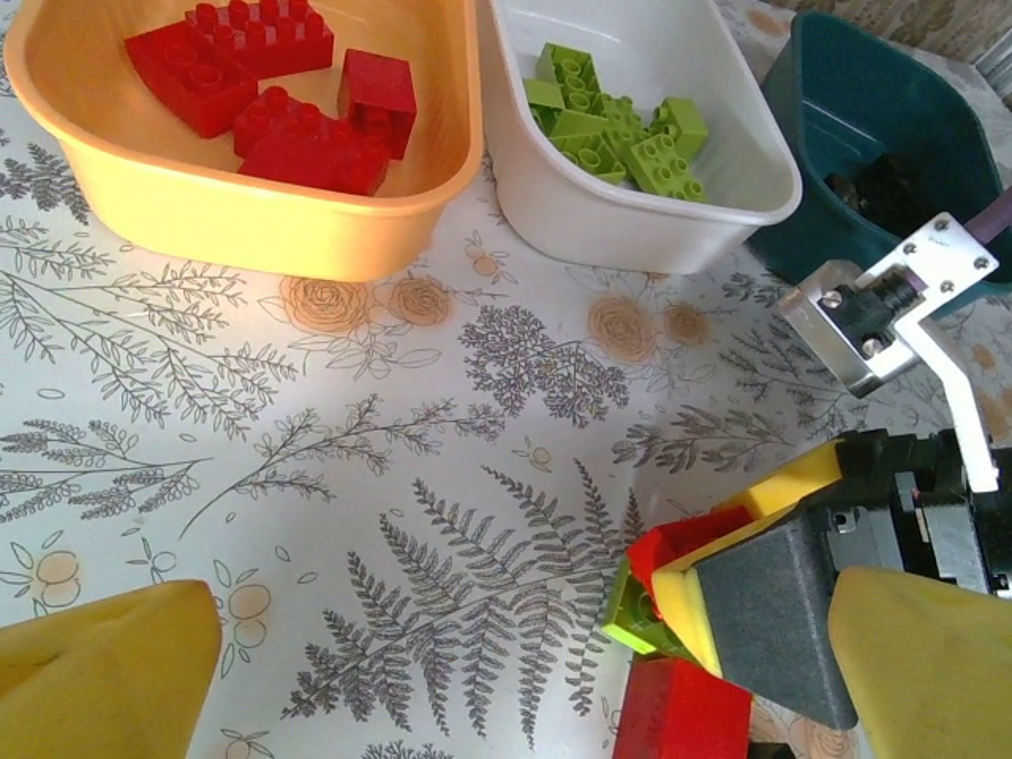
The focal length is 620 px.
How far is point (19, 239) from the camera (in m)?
0.24
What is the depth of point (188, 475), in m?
0.22
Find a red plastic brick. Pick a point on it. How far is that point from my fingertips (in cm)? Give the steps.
Where the fingertips would meet: at (523, 605), depth ≈ 9.4 cm
Red plastic brick: at (198, 83), depth ≈ 26.9 cm
Ahead = object depth - fingertip depth = 26.9 - 9.4 = 17.5 cm
Right of the fingertips ≈ -14.0 cm
Down from the fingertips ≈ -16.6 cm
Distance = √(ahead² + right² + down²) = √(17.5² + (-14.0)² + (-16.6)²) = 27.9 cm
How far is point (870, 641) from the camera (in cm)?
8.4
